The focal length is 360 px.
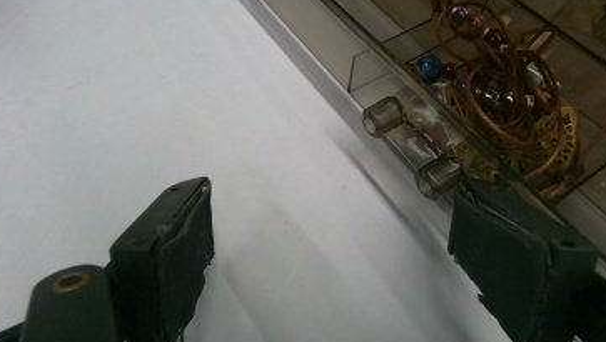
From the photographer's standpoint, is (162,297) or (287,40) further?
(287,40)

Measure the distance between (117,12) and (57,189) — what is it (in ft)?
0.294

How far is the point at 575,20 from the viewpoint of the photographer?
0.090 metres

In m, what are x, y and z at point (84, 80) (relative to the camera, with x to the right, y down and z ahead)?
(-0.089, -0.036, 0.146)

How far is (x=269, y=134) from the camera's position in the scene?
0.133 metres

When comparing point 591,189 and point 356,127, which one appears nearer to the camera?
point 591,189

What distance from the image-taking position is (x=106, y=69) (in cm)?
14.9

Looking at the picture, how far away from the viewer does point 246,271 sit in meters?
0.109

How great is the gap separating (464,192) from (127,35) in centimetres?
15.0

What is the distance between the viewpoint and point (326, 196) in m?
0.121

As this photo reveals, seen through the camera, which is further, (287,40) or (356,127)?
(287,40)

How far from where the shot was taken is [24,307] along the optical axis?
0.342 ft

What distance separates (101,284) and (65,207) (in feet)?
0.243

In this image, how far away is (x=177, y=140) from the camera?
132 millimetres

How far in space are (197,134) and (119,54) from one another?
5.7cm

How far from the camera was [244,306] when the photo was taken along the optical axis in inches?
4.09

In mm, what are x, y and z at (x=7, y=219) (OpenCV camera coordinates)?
(-98, 16, 118)
